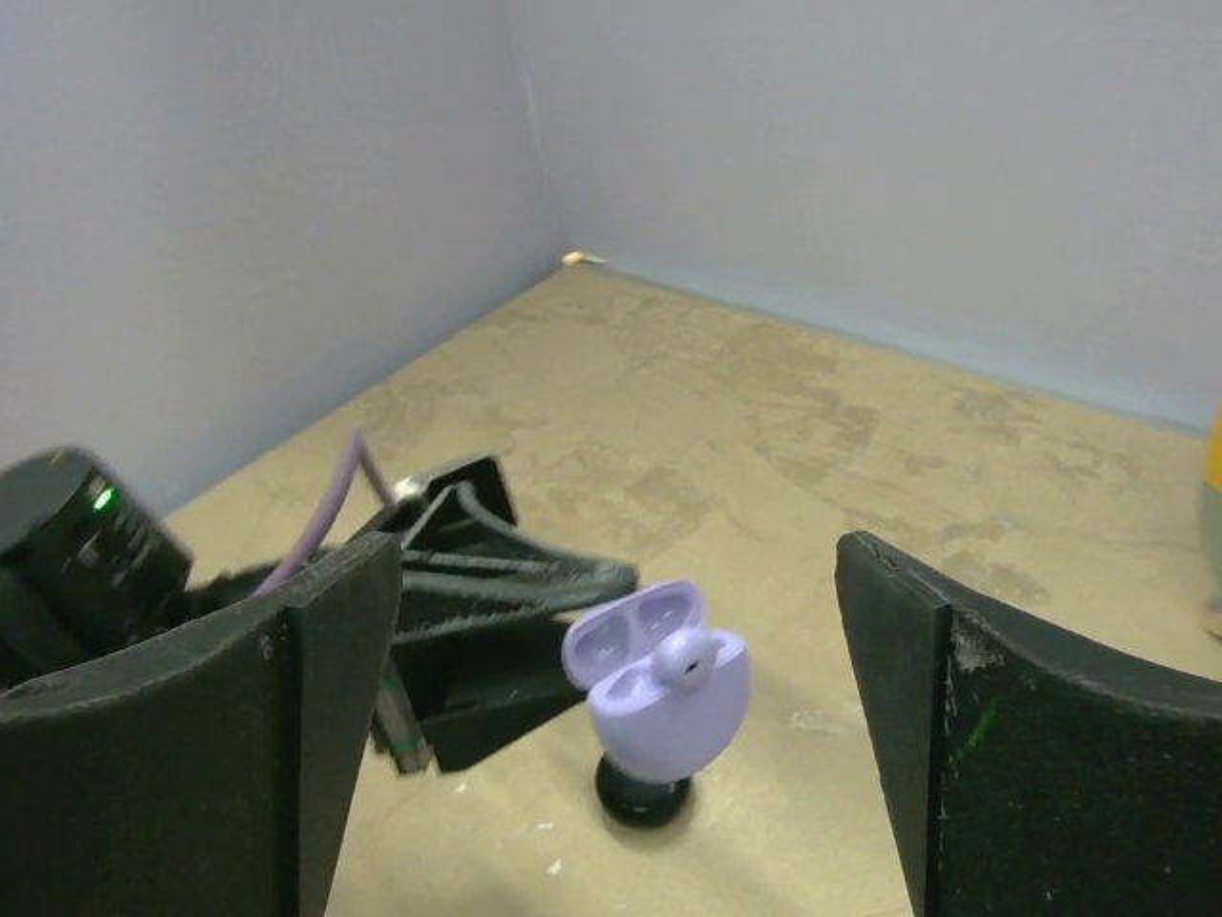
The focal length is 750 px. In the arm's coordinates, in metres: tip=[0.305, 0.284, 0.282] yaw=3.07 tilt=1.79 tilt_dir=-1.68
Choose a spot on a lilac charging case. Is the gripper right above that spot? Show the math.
Lilac charging case: pixel (659, 726)
Spot straight below the gripper: (676, 757)
Error right in the image ≈ -0.002 m
Error up in the image ≈ 0.005 m
Image right, in the arm's axes = (cos(yaw), sin(yaw)) = (cos(3.07), sin(3.07)) = (-0.997, 0.072)
Image up, in the arm's axes = (-sin(yaw), cos(yaw)) = (-0.072, -0.997)
Move = error right * image right + error up * image up = -0.002 * (-0.997, 0.072) + 0.005 * (-0.072, -0.997) = (0.002, -0.005) m
New position = tip + move = (0.305, 0.284) + (0.002, -0.005) = (0.307, 0.279) m
Length of the move = sqrt(0.002^2 + (-0.005)^2) = 0.005 m
Lined up (within 0.02 m)? 0.005 < 0.02, so yes
